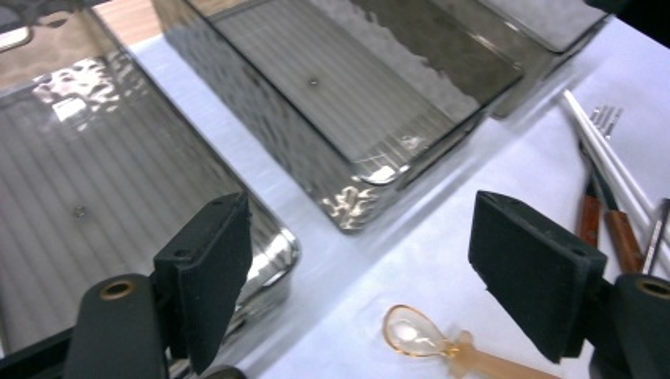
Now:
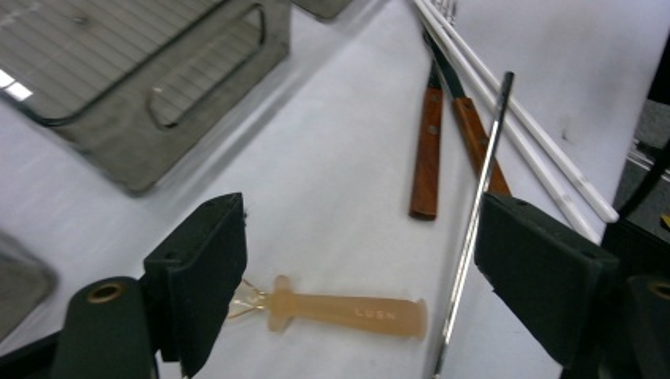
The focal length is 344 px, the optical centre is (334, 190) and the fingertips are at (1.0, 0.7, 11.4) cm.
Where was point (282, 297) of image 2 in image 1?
[468, 351]
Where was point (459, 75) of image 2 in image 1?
[612, 188]
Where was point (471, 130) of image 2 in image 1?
[627, 242]
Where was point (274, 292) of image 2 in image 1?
[458, 344]
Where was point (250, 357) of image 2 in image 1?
out of view
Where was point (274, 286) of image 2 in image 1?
[458, 339]
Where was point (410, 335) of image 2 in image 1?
out of view
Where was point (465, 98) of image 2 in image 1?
[619, 212]
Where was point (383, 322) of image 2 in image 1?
out of view
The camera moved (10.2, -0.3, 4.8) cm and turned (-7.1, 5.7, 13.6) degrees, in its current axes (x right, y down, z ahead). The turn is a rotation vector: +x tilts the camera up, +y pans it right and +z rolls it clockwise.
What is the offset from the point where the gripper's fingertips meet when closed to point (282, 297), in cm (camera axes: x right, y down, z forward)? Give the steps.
In image 1: (468, 351)
Lens distortion: small
Corrected for the turn = (468, 351) rotated by (7.1, -5.7, -13.6) degrees = (452, 269)
Disparity in x = 452 - 282 = 170 px
Pixels from centre = 452 - 334 = 118 px
Depth = (focal length * move right - pixels from centre * move ahead) / disparity = (344 * 10.2 - 118 * 4.8) / 170 = (3508.8 - 566.4) / 170 = 2942.4 / 170 = 17.3 cm
Right of the camera = (x - centre x) * depth / focal length = (282 - 334) * 17.3 / 344 = -2.6 cm
Down from the camera = (y - centre y) * depth / focal length = (297 - 190) * 17.3 / 344 = 5.4 cm
Offset = (right, down, depth) - fingertips = (-2.6, 5.4, 17.3) - (1.0, 0.7, 11.4) = (-3.6, 4.7, 5.9) cm
Between the fingers? no
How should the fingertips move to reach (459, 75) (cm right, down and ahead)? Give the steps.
In image 1: (612, 188)
Lens distortion: small
Corrected for the turn = (612, 188) rotated by (7.1, -5.7, -13.6) degrees = (552, 89)
Disparity in x = 552 - 459 = 93 px
Pixels from centre = 552 - 334 = 218 px
Depth = (focal length * move right - pixels from centre * move ahead) / disparity = (344 * 10.2 - 218 * 4.8) / 93 = (3508.8 - 1046.4) / 93 = 2462.4 / 93 = 26.5 cm
Right of the camera = (x - centre x) * depth / focal length = (459 - 334) * 26.5 / 344 = 9.6 cm
Down from the camera = (y - centre y) * depth / focal length = (75 - 190) * 26.5 / 344 = -8.9 cm
Offset = (right, down, depth) - fingertips = (9.6, -8.9, 26.5) - (1.0, 0.7, 11.4) = (8.6, -9.6, 15.1) cm
Between the fingers? no
